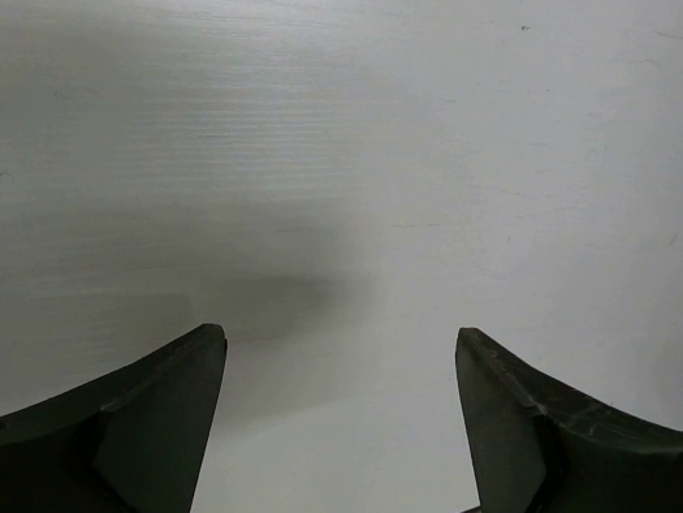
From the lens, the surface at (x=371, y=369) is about 9.0 in away.
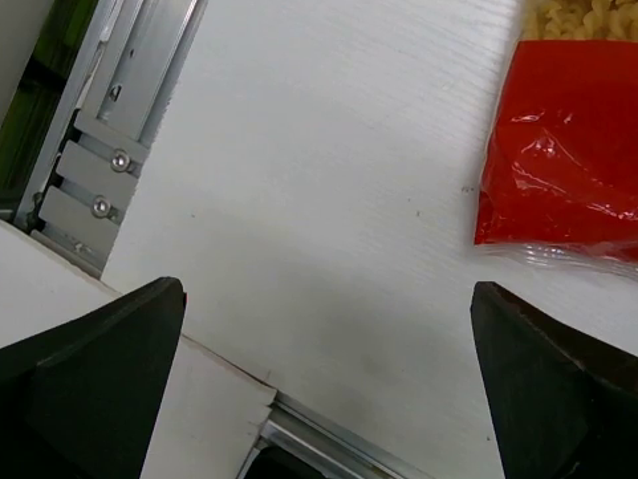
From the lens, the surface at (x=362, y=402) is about 10.1 in away.
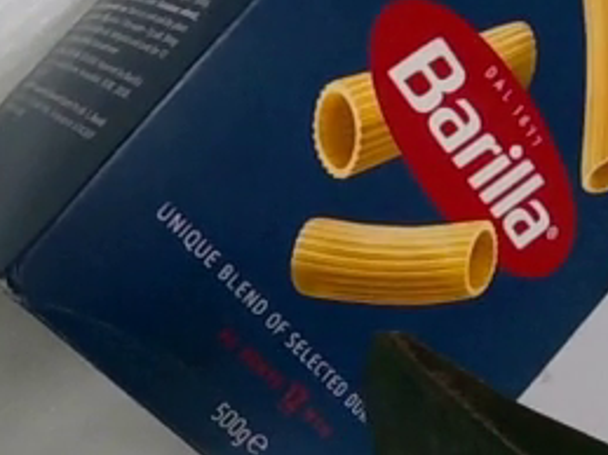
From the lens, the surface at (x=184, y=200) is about 7.3 in away.
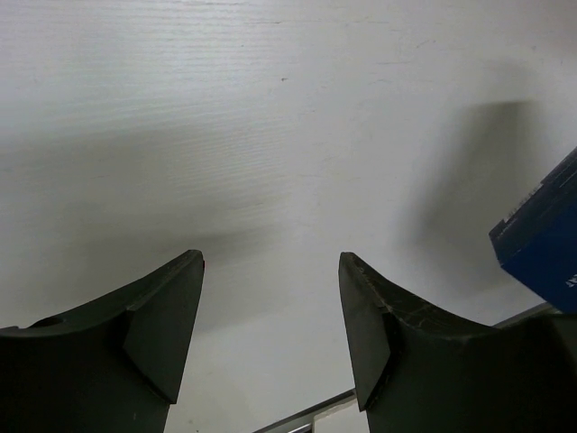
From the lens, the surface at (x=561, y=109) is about 12.3 in away.
